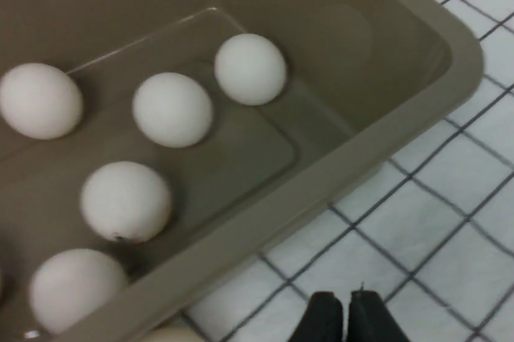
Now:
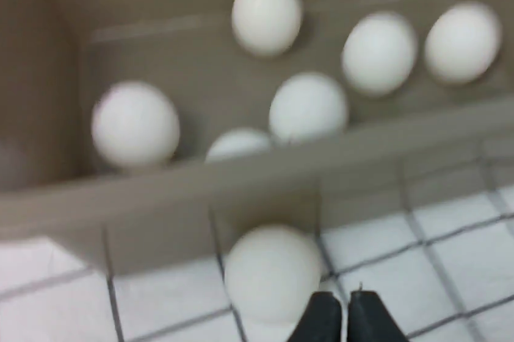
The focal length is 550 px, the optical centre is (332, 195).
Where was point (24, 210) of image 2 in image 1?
out of view
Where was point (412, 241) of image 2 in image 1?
[279, 283]
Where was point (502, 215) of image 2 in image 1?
[349, 226]
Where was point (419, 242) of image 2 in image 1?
[285, 281]
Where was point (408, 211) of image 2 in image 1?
[265, 259]
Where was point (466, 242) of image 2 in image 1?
[326, 271]
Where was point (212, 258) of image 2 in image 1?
out of view
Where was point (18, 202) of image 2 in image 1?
out of view
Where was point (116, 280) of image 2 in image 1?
out of view
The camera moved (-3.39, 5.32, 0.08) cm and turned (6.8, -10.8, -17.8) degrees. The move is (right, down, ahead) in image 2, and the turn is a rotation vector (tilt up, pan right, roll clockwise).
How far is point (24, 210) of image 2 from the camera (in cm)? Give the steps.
Match in image 1: out of view, so can't triangulate
Estimated depth: about 15.9 cm
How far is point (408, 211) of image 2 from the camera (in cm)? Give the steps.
Match in image 1: (265, 259)
Lens distortion: small
Without the rotation = (265, 259) rotated by (-6.8, 10.8, 17.8) degrees = (340, 317)
Parallax in y = 317 - 211 = 106 px
Pixels from centre = 317 - 195 = 122 px
Depth = (focal length * move down - pixels from centre * move ahead) / parallax = (550 * 5.32 - 122 * 0.08) / 106 = (2926 - 9.76) / 106 = 2916.24 / 106 = 27.5 cm
